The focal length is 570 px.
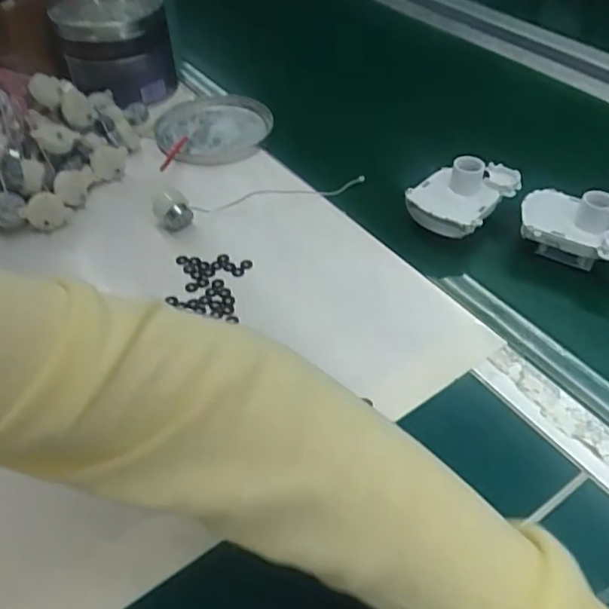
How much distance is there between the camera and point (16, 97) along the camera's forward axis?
1.774 ft

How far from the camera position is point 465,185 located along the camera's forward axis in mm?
517

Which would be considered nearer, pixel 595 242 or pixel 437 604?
pixel 437 604

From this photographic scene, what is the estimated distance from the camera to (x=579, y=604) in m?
0.214

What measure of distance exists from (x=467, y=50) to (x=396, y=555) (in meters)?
0.869

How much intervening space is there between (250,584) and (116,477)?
116 mm

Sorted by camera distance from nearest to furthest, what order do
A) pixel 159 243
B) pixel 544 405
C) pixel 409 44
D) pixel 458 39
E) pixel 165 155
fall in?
pixel 544 405 < pixel 159 243 < pixel 165 155 < pixel 458 39 < pixel 409 44

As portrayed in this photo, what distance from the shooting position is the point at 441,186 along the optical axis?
0.527 metres

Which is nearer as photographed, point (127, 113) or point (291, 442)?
point (291, 442)

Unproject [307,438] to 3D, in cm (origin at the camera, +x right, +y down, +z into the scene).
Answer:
(0.1, 5.5, 23.4)

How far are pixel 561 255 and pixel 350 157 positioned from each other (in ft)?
3.784

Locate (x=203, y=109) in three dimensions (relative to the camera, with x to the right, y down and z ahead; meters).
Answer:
(-0.117, -0.225, 0.658)

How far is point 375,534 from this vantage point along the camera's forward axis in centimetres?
22.4

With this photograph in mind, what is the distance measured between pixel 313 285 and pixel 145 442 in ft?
0.865

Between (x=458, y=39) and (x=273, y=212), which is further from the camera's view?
(x=458, y=39)

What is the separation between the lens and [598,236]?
0.474 metres

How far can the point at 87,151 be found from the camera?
56.6 cm

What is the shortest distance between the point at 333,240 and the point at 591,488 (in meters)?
0.271

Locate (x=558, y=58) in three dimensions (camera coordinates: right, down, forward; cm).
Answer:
(35.7, -34.7, 80.1)

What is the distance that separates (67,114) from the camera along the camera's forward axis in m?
0.562

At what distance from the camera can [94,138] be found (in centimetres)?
57.3

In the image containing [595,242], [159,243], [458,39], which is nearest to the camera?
[595,242]

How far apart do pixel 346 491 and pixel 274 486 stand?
0.095 ft
